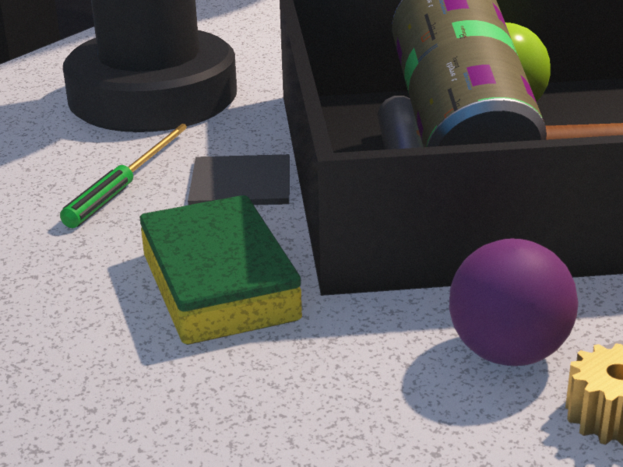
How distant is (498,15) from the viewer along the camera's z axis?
24.62 inches

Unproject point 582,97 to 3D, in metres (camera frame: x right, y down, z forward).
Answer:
(0.188, -0.094, 0.747)

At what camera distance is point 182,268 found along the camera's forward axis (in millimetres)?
519

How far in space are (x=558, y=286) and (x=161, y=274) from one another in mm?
192

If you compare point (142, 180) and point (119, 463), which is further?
point (142, 180)

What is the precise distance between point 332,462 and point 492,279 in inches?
4.05

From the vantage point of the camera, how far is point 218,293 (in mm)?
499

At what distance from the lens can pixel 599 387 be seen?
43.6 centimetres

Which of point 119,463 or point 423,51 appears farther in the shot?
point 423,51

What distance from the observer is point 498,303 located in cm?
45.6

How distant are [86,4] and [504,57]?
3.23 m

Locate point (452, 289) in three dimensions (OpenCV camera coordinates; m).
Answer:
(0.062, 0.025, 0.479)

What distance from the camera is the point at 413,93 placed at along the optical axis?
60.9 cm

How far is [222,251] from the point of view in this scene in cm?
53.2

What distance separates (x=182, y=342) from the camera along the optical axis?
50.6 cm

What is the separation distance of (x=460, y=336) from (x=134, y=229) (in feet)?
0.70

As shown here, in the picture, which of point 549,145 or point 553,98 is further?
point 553,98
